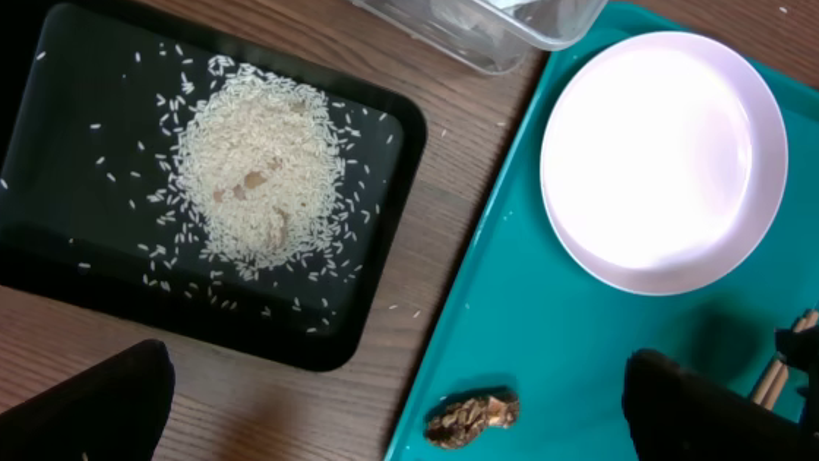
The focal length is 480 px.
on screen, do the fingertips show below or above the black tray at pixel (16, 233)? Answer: below
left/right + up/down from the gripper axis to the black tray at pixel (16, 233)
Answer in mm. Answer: left by 257, down by 88
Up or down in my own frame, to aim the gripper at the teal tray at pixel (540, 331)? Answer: down
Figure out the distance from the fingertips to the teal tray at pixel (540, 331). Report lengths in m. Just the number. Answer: 0.290
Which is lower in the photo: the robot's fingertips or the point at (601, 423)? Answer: the point at (601, 423)
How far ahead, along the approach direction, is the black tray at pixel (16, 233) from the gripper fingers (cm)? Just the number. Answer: 20.2
